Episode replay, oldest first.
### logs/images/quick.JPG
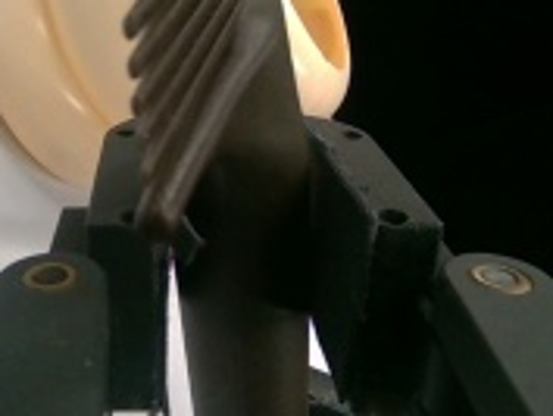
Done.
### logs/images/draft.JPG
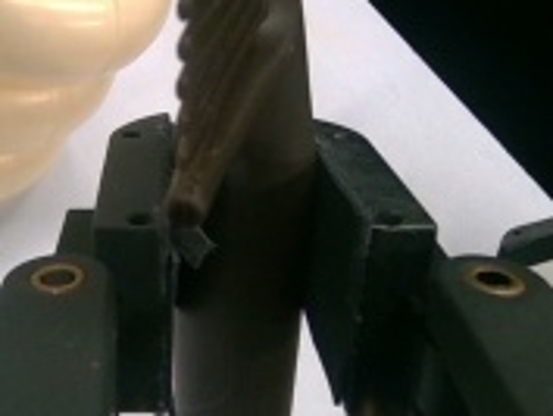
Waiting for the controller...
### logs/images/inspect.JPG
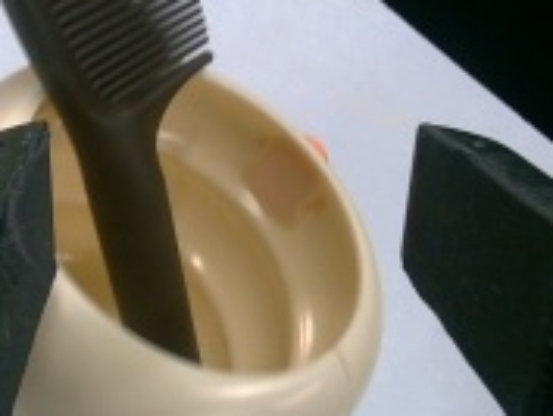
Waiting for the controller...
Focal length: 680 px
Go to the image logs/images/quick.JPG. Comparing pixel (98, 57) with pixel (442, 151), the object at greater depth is pixel (442, 151).
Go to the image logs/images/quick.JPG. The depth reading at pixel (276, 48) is 0.085 m.
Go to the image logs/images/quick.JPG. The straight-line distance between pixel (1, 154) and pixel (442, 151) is 1.068 m.
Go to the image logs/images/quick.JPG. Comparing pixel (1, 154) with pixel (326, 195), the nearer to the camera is pixel (326, 195).
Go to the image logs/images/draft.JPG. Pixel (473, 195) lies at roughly 0.465 m from the camera.
